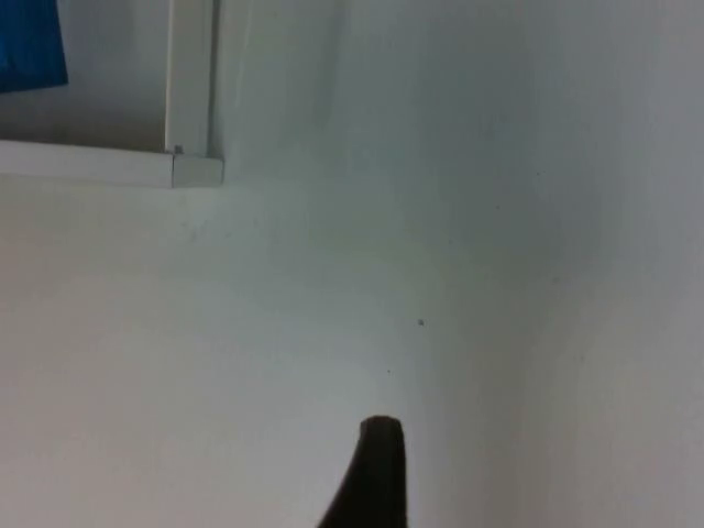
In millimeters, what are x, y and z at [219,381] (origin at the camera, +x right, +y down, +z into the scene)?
(-62, 47, 319)

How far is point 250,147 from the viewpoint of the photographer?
314mm

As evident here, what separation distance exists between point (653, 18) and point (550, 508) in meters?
0.23

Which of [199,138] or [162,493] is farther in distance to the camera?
[162,493]

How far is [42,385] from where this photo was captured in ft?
1.06

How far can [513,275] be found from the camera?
31.1 cm

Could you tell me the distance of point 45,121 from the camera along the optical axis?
0.32 meters

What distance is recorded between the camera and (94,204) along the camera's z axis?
0.32 meters

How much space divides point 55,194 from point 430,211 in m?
0.18

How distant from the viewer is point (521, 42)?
0.31 metres

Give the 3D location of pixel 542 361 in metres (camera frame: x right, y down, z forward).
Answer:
(0.089, 0.036, 0.312)

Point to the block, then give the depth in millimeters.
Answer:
[30, 44], 292 millimeters

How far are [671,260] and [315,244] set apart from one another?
16.3 cm

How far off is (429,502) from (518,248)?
0.13 m

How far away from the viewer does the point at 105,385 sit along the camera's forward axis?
32.2 cm

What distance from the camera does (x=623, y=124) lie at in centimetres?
30.6
